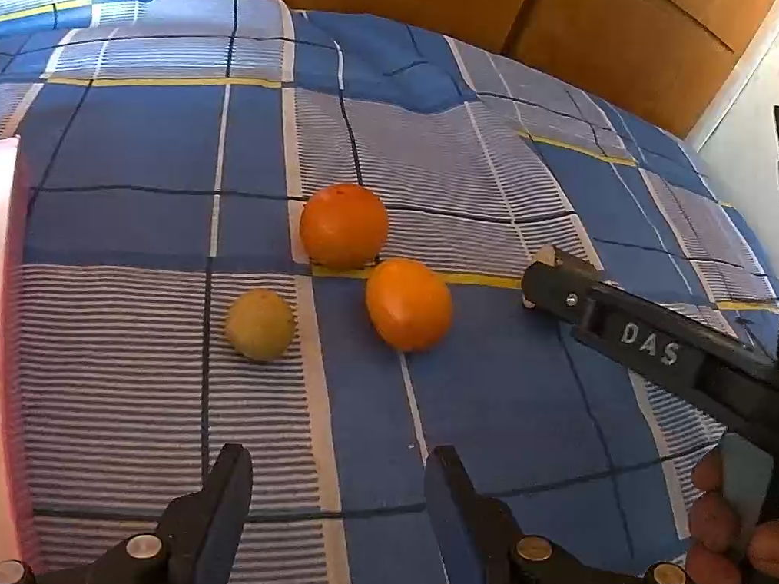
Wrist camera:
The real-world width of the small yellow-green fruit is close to twenty-six millimetres.
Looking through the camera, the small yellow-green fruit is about one hundred sixty-nine millimetres away.
